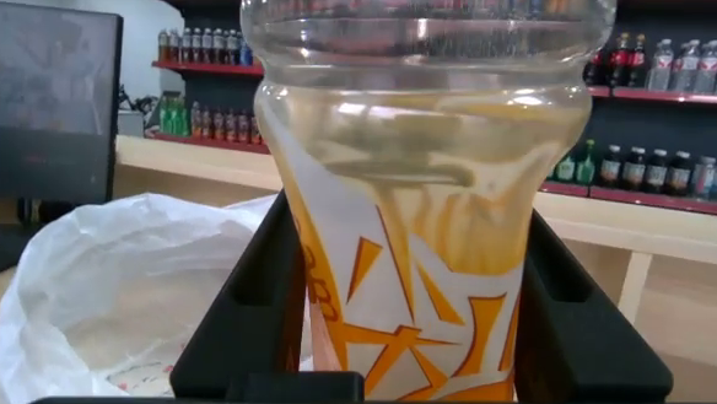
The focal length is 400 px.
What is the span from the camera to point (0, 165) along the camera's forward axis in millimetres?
600

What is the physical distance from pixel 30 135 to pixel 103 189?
0.137m

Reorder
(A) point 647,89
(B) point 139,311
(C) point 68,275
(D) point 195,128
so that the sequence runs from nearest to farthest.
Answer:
1. (C) point 68,275
2. (B) point 139,311
3. (A) point 647,89
4. (D) point 195,128

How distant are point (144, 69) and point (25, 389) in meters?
2.328

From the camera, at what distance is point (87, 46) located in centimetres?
59.4

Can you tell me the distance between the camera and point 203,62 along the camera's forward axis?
1989 millimetres

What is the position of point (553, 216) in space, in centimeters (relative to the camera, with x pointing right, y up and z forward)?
(20.4, -1.6, 41.5)

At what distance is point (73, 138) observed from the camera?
59.5 cm

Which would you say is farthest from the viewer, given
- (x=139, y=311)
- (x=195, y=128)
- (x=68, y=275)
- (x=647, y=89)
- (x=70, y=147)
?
(x=195, y=128)

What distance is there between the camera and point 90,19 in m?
0.595

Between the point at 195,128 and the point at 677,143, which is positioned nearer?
the point at 677,143

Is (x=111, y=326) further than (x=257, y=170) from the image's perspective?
No

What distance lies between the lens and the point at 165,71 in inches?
84.58

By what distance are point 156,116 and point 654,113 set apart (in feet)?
7.738

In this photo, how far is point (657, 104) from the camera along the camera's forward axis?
1621 millimetres

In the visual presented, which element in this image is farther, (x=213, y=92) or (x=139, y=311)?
(x=213, y=92)

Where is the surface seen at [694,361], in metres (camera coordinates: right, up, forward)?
(0.399, -0.190, 0.466)

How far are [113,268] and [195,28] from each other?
1851mm

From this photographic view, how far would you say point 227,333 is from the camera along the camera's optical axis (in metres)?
0.071

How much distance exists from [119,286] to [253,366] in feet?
1.606

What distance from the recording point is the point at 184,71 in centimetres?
205.5

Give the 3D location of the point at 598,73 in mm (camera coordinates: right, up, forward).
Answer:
(980, 527, 1604)

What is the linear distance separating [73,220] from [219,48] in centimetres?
178.1
